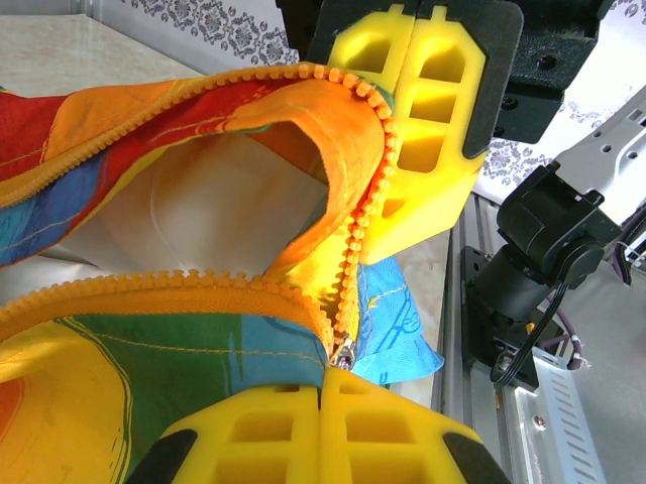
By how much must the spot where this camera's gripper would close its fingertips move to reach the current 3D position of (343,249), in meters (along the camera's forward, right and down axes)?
(0.002, 0.006, -0.033)

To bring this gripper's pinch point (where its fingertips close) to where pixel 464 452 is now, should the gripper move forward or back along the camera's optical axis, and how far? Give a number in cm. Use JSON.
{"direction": "back", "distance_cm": 3.5}

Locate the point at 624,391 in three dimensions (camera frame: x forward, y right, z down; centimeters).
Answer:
(39.8, 31.2, 14.8)

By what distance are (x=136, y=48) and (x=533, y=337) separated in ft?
2.333

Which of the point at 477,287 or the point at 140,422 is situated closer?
the point at 140,422

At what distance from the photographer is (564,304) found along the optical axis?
1.632 feet

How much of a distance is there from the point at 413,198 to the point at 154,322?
0.065 m

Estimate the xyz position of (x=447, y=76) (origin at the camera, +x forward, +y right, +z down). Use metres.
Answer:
(0.101, 0.034, -0.043)

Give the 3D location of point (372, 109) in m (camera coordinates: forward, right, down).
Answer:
(0.086, 0.012, -0.030)

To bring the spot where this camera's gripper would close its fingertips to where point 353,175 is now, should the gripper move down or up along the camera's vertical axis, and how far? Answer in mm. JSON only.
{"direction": "up", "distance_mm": 48}

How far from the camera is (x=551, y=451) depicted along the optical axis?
306 millimetres

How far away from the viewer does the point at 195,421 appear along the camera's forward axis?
67 millimetres

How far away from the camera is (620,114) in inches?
12.36

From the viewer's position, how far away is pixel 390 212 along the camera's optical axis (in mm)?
98

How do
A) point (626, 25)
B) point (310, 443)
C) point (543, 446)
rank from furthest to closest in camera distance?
point (626, 25), point (543, 446), point (310, 443)

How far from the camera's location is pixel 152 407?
92 mm

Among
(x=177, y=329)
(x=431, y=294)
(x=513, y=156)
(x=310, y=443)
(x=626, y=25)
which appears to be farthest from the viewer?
(x=513, y=156)

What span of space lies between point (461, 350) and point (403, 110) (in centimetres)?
31.3

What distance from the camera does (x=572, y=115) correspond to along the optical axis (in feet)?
1.921

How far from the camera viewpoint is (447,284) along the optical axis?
446mm

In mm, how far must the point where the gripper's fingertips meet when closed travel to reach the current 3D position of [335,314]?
19

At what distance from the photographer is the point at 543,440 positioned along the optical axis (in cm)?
31.2

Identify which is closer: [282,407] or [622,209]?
[282,407]

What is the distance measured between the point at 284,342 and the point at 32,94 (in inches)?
19.83

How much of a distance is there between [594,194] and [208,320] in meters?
0.342

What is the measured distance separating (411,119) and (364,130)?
22 millimetres

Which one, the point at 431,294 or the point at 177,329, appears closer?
the point at 177,329
